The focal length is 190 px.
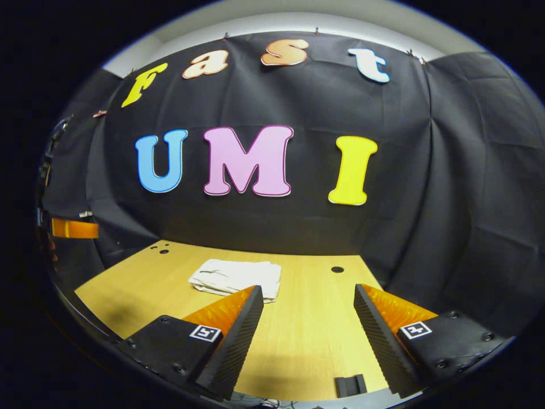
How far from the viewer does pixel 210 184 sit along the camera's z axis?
2.421ft

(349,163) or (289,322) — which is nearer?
(289,322)

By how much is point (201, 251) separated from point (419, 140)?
1.242m

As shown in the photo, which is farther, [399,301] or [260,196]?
[260,196]

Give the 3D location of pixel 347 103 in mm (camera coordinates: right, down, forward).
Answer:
(291, -490, 612)

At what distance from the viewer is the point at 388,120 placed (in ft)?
1.979

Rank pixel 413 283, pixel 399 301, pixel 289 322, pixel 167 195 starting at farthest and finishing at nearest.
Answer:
pixel 167 195
pixel 413 283
pixel 289 322
pixel 399 301

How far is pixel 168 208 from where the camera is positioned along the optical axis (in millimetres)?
808

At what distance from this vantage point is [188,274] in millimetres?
640

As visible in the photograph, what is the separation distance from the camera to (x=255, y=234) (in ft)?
2.637

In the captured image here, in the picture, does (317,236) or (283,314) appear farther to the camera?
(317,236)

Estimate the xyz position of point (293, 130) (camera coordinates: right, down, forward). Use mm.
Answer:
(72, -333, 669)

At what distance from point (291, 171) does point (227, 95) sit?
1.615 feet

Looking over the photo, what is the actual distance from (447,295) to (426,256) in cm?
25.6

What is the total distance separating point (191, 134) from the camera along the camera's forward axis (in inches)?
27.48

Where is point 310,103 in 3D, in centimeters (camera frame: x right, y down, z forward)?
(13.4, -47.3, 63.2)

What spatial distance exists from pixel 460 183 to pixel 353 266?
657 mm

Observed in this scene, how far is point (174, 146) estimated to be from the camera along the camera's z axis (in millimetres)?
707

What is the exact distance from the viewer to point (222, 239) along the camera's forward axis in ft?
2.760

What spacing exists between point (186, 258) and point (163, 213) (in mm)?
279

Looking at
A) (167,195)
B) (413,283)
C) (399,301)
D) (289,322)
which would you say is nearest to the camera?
(399,301)

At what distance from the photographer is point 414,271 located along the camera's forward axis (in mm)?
573

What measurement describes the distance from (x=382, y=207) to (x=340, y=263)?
33.6cm
